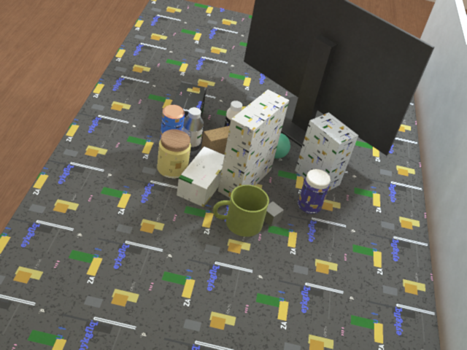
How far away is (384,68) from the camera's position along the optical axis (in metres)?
1.415

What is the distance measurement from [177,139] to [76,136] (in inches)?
11.30

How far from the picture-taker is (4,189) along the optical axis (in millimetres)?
2540

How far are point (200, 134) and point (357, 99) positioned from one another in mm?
411

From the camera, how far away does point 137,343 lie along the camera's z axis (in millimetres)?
1107

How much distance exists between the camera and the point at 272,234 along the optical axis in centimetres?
135.9

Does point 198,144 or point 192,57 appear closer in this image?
point 198,144

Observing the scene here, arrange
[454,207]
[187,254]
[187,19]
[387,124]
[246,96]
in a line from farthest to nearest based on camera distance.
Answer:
1. [187,19]
2. [246,96]
3. [387,124]
4. [454,207]
5. [187,254]

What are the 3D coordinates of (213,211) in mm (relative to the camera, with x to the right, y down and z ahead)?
(-45, 81, 1324)

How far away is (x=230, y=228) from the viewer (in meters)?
1.344

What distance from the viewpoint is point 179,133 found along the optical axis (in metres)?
1.416

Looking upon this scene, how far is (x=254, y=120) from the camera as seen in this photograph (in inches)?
50.94

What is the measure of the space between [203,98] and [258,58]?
0.237m

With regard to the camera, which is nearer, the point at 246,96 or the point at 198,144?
the point at 198,144

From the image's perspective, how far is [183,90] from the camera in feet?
5.190

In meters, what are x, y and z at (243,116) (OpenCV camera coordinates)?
(0.022, -0.129, 1.300)

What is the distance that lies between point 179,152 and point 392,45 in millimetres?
552
